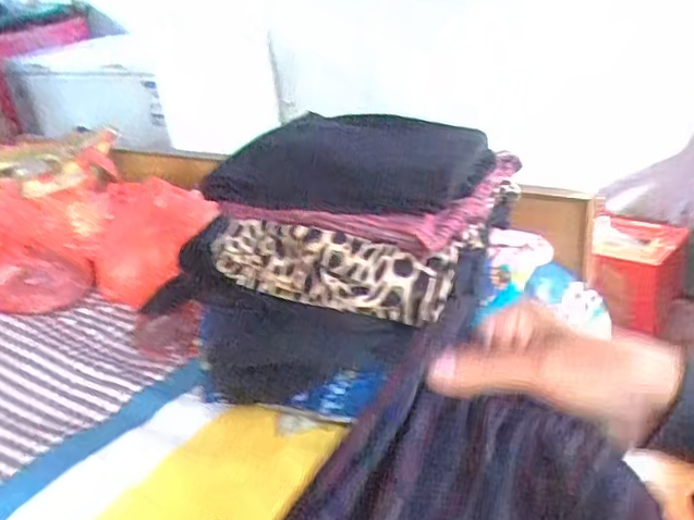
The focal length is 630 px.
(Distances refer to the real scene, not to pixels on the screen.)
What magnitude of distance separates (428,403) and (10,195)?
106.5cm

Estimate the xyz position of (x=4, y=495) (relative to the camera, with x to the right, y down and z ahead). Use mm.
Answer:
(-388, 267, 713)

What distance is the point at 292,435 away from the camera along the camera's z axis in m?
0.76

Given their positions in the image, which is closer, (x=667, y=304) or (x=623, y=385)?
(x=623, y=385)

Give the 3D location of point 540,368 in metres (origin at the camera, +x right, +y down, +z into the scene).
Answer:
(0.110, 0.062, 0.358)

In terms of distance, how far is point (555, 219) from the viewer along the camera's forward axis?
1.04 m

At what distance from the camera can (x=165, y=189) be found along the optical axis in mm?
1150

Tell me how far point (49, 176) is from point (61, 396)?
1.737 ft

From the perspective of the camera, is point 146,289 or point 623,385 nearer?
point 623,385

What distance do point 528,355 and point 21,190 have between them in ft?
3.59

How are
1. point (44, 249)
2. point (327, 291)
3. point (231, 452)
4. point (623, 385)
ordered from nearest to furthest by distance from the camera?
point (623, 385)
point (327, 291)
point (231, 452)
point (44, 249)

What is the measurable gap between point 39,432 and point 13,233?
1.516 ft

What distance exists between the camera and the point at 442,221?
2.132 feet

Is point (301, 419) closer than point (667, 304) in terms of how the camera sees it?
Yes

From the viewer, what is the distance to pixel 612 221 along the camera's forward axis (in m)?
1.76

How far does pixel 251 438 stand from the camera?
0.76 metres

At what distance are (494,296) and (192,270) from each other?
0.41 metres

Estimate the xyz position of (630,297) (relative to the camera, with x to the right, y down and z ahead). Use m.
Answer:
(0.763, 0.101, 1.695)

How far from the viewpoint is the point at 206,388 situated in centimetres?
84.0

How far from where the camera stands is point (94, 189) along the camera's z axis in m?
1.25

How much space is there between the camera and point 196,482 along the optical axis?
0.73 metres

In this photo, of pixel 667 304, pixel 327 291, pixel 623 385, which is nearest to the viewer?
pixel 623 385

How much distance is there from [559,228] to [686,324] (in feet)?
3.09
